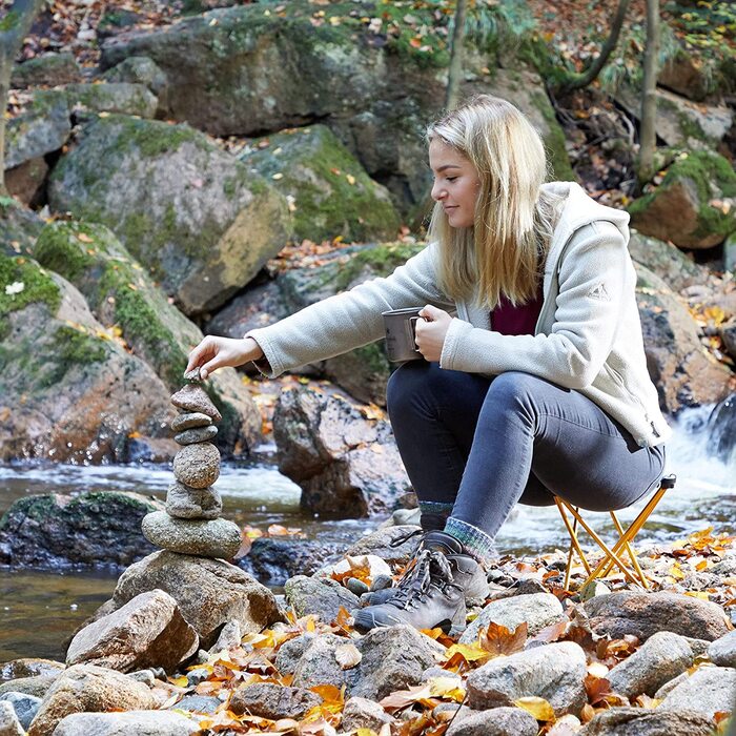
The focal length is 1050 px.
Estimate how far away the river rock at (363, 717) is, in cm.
232.8
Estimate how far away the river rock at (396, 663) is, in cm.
257.8
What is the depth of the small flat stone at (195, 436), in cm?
353.5
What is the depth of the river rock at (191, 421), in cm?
349.0
